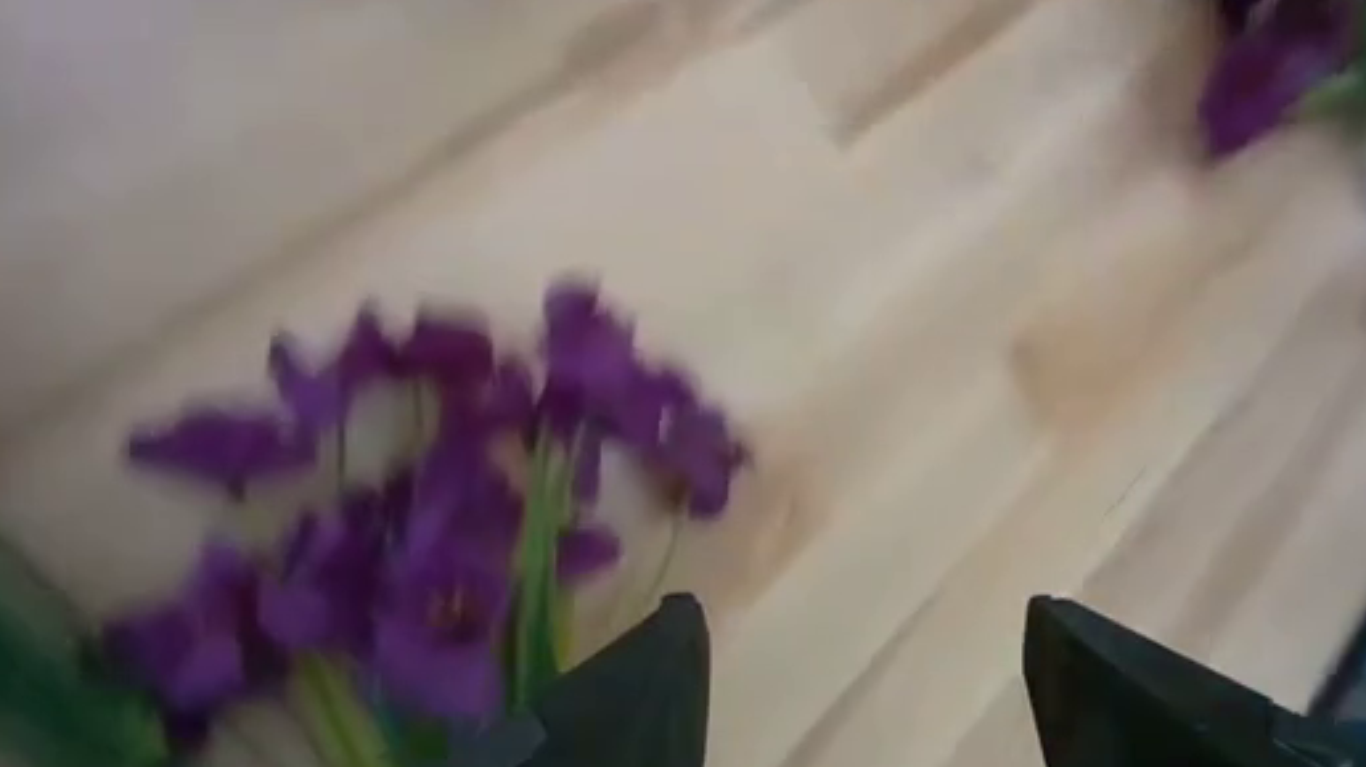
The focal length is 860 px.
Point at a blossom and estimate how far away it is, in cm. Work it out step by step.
Position in the image: (231, 448)
Endpoints: (219, 484), (223, 407)
Size in the image = sqrt((223 - 219)^2 + (484 - 407)^2) = 77 px
True size ≈ 1.7 cm
Distance = focal length * true size / size in the image = 860 * 1.7 / 77 = 19.0 cm
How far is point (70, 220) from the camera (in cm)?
17.4
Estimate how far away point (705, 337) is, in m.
0.243
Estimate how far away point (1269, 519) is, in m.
0.375
